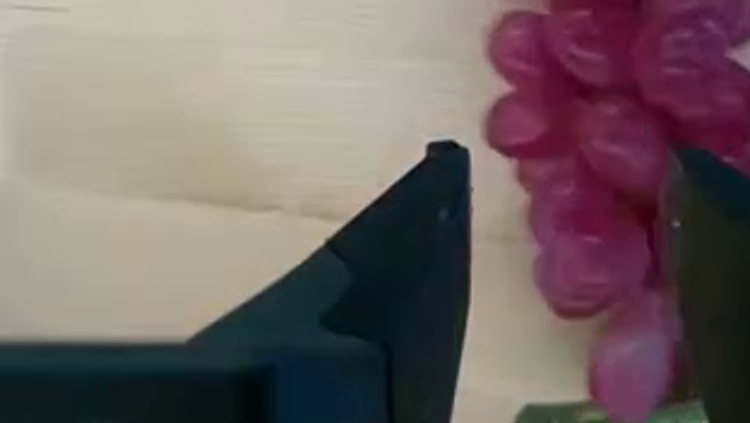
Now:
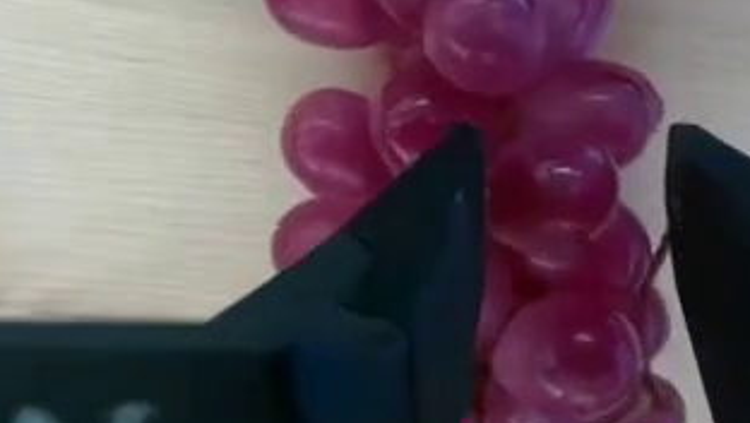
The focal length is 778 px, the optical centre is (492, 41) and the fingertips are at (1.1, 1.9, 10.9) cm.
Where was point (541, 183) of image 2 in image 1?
[672, 54]
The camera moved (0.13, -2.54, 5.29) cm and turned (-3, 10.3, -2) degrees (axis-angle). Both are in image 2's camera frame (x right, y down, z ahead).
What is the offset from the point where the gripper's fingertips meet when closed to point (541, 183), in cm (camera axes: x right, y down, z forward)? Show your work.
Same point in image 1: (672, 54)
Lens distortion: small
Corrected for the turn = (672, 54) rotated by (3, -10.3, 2) degrees = (529, 17)
Parallax in y = 17 - 183 = -166 px
Pixels from centre = 17 - 41 = -24 px
Depth = (focal length * move down - pixels from centre * move ahead) / parallax = (778 * (-2.54) - (-24) * 5.29) / (-166) = (-1976.12 - (-126.96)) / (-166) = -1849.16 / (-166) = 11.1 cm
Right of the camera = (x - centre x) * depth / focal length = (541 - 492) * 11.1 / 778 = 0.7 cm
Down from the camera = (y - centre y) * depth / focal length = (183 - 41) * 11.1 / 778 = 2.0 cm
Offset = (right, down, depth) - fingertips = (0.7, 2.0, 11.1) - (1.1, 1.9, 10.9) = (-0.4, 0.1, 0.2) cm
Between the fingers? yes
